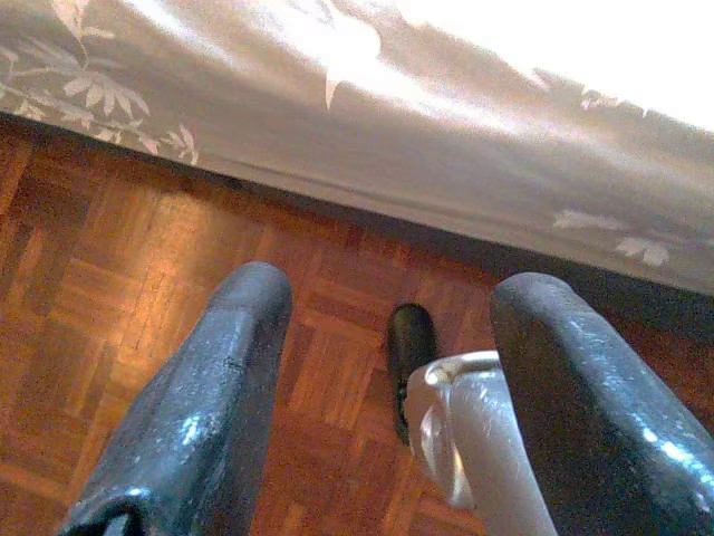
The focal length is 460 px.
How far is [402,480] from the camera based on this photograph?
0.665 m

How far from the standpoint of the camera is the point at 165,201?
2.257 feet

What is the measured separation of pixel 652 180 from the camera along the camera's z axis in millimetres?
268

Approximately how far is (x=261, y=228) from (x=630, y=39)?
0.537 m

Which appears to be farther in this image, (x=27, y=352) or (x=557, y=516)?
(x=27, y=352)

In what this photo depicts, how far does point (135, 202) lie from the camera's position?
0.690 m

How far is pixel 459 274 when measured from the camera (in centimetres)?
66.9

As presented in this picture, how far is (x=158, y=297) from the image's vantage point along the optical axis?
0.684m

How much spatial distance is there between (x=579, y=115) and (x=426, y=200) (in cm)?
13.2

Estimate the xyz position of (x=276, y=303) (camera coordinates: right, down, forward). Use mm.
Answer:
(-16, 6, 88)

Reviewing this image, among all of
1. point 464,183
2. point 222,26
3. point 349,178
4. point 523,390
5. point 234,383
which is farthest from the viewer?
point 349,178

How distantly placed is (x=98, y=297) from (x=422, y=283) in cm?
50.0

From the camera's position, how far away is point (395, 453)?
66.9cm

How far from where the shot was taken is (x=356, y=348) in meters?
0.676

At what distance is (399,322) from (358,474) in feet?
0.782

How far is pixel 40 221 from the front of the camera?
70.2 centimetres

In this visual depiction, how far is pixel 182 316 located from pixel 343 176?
0.437 metres

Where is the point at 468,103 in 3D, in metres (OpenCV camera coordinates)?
(0.063, -0.097, 0.260)

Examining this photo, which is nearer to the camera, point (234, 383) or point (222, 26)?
point (234, 383)

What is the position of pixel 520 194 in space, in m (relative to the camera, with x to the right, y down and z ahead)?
(0.112, -0.052, 0.312)

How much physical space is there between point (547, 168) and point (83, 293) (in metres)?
0.695

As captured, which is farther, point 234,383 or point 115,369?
point 115,369

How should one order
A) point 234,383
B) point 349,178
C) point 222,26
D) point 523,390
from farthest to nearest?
point 349,178, point 222,26, point 523,390, point 234,383
